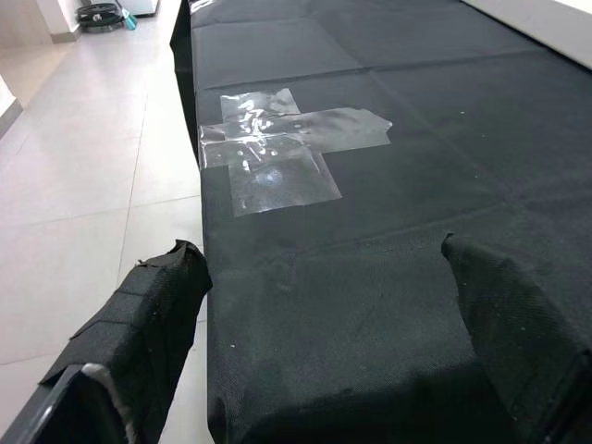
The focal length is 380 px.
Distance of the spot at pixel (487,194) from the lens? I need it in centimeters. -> The spot at pixel (487,194) sits about 20.9 centimeters away.
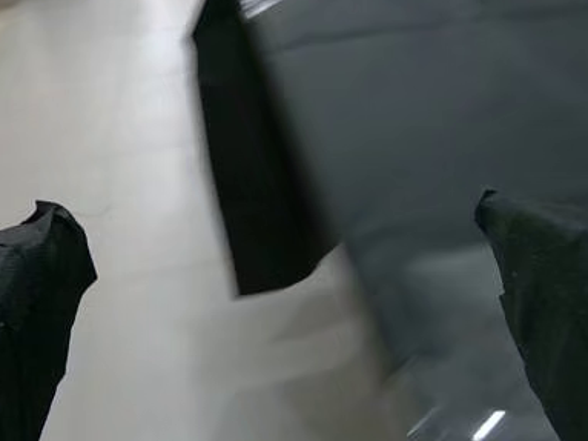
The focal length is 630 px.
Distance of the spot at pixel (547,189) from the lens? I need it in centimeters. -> The spot at pixel (547,189) sits about 28.0 centimeters away.
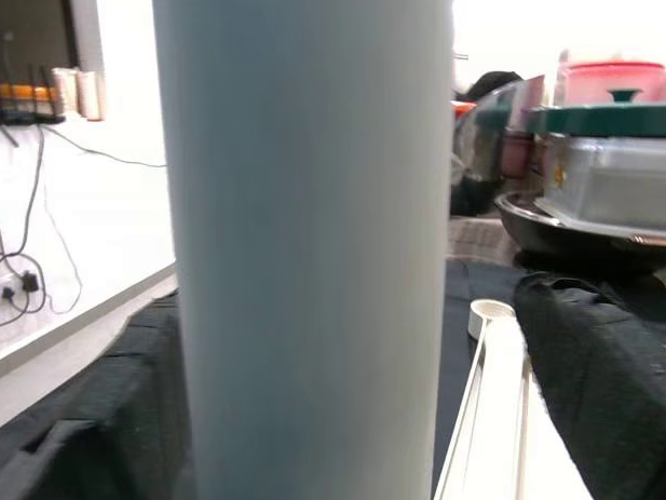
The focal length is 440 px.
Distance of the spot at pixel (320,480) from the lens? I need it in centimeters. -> The spot at pixel (320,480) sits about 6.7 centimeters away.
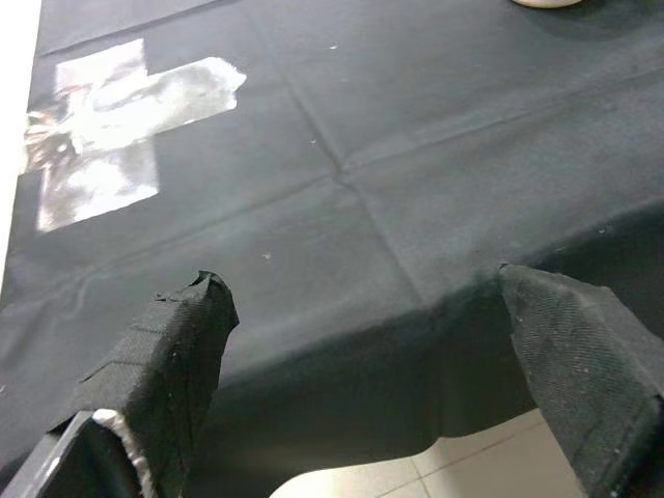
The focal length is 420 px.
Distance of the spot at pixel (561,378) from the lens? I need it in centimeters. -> The spot at pixel (561,378) sits about 8.0 centimeters away.
